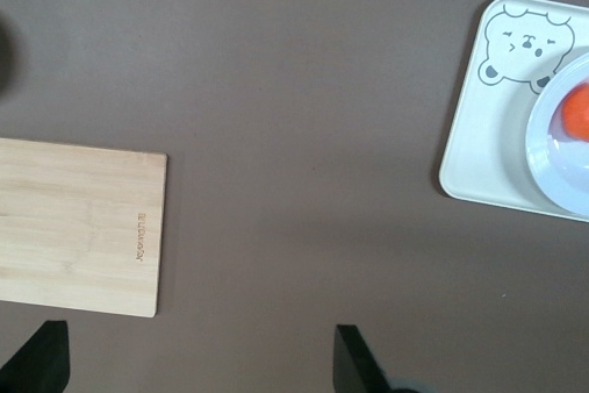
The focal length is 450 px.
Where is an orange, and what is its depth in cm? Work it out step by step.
Position in the image: (581, 104)
Edge pixels: (579, 85), (579, 138)
Apparent span = 138 - 85 = 53 px
Physical span ~ 6.7 cm
Depth = focal length * physical span / apparent span = 450 * 6.7 / 53 = 56.9 cm
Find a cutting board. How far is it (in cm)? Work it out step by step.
Position in the image: (70, 214)
Edge pixels: (33, 303), (48, 143)
Apparent span = sqrt((48 - 33)**2 + (303 - 143)**2) = 161 px
Physical span ~ 23.6 cm
Depth = focal length * physical span / apparent span = 450 * 23.6 / 161 = 66.0 cm
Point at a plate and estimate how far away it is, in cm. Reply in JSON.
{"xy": [564, 162], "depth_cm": 60.1}
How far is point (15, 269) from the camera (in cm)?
64.2
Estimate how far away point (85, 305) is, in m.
0.650
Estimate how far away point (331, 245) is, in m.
0.634
